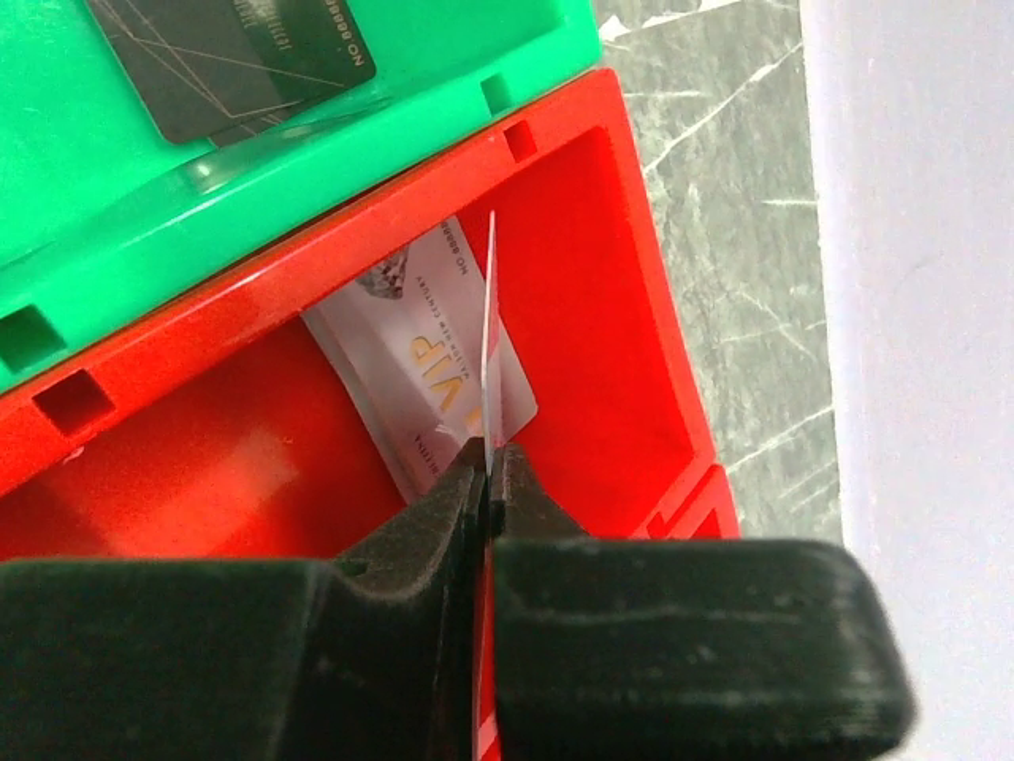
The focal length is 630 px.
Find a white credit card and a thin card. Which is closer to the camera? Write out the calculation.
White credit card: pixel (400, 333), depth ≈ 19.2 cm
Thin card: pixel (213, 67), depth ≈ 15.4 cm
Depths: 15.4 < 19.2
Closer to the camera: thin card
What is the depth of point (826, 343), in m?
0.42
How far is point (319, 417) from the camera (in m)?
0.19
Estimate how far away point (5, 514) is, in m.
0.14
